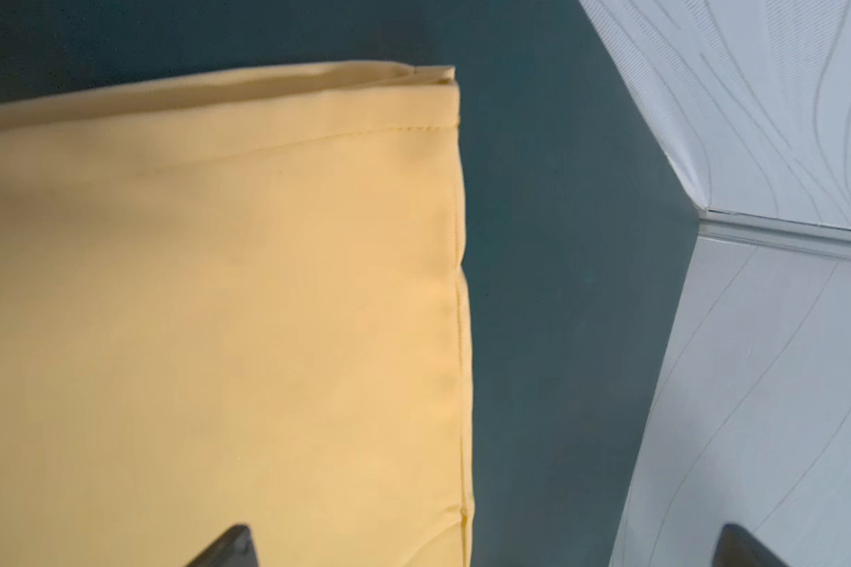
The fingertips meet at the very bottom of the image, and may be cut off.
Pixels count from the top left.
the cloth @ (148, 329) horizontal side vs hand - Left.
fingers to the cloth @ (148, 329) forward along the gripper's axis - 5.8 cm.
